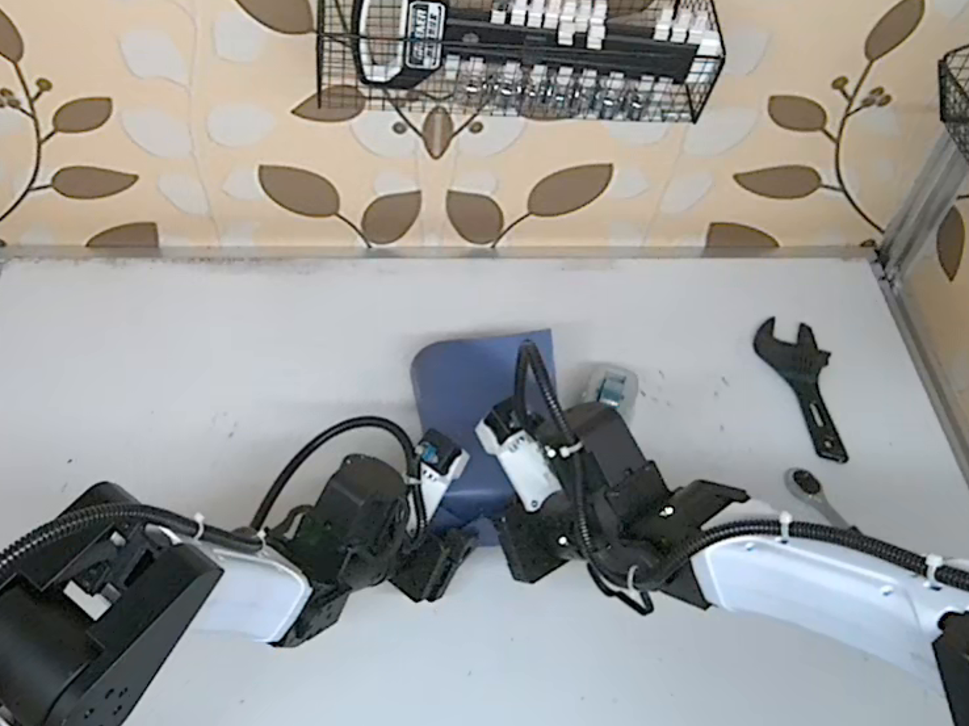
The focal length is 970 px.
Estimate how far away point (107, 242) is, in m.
1.25
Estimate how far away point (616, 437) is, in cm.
70.9
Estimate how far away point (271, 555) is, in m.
0.70
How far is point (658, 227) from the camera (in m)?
1.23
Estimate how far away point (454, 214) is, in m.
1.22
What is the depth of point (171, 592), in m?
0.51
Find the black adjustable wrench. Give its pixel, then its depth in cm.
(801, 360), 110.7 cm
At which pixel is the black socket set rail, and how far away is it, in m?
(407, 28), 0.851 m
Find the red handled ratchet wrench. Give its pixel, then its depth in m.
(798, 479), 1.003 m
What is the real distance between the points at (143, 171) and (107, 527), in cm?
71.2
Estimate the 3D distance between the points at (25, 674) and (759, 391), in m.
0.86
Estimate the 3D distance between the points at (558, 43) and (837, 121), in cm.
46.0
